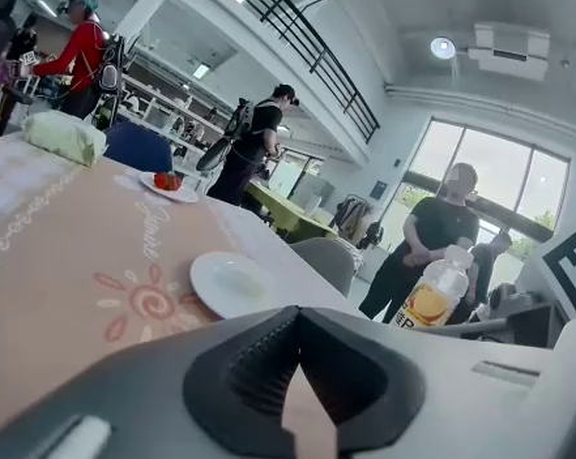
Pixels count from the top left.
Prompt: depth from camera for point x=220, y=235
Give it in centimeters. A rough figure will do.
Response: 38 cm

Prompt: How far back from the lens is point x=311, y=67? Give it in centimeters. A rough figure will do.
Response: 289 cm

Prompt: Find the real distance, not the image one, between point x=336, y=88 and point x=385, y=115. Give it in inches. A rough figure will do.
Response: 74 in

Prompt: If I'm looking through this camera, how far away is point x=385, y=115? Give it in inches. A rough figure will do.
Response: 172 in

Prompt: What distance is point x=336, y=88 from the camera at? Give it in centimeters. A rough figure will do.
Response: 341 cm

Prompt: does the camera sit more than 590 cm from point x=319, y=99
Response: nope

